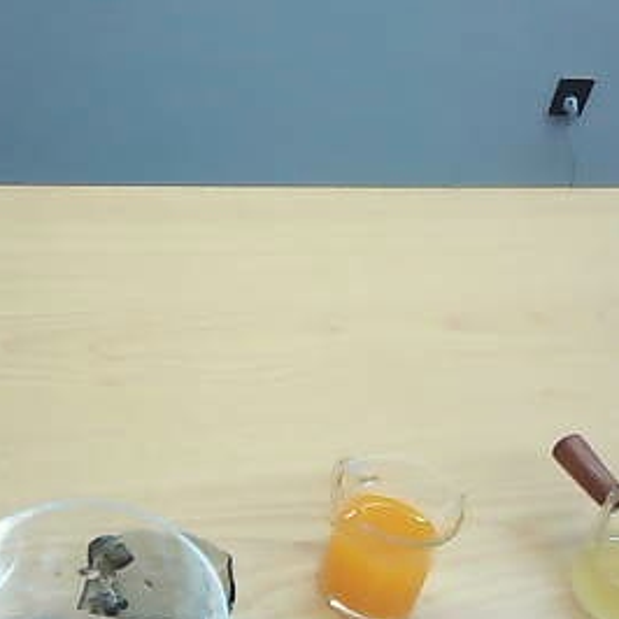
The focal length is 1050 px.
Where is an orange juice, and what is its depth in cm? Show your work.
Location: (373, 568)
Edge pixels: (359, 618), (395, 500)
Apparent size = sqrt((395 - 359)^2 + (618 - 500)^2) = 123 px
Physical size ≈ 5.9 cm
Distance = focal length * physical size / apparent size = 1050 * 5.9 / 123 = 50.4 cm
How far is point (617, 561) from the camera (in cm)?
55.1
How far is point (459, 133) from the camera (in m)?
2.283
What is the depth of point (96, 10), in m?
1.808
